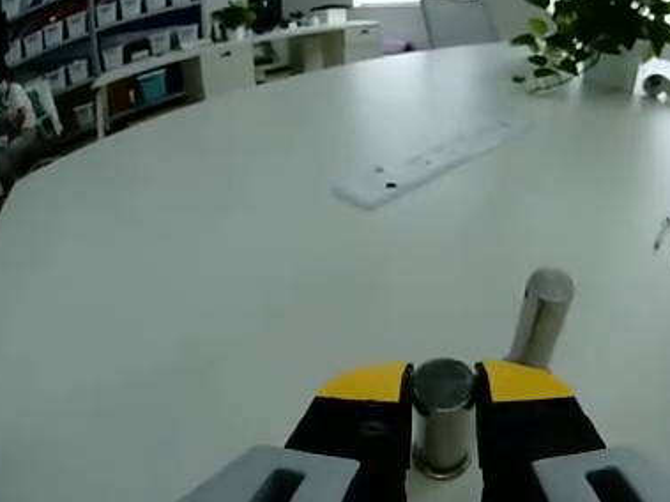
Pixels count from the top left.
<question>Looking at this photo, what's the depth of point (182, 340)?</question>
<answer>roughly 22.0 centimetres</answer>
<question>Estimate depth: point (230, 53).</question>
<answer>roughly 227.6 centimetres</answer>
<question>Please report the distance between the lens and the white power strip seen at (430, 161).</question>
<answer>roughly 37.1 centimetres</answer>
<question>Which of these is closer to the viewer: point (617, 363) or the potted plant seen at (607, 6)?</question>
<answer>point (617, 363)</answer>
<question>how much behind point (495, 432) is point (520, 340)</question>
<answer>roughly 7.3 centimetres</answer>
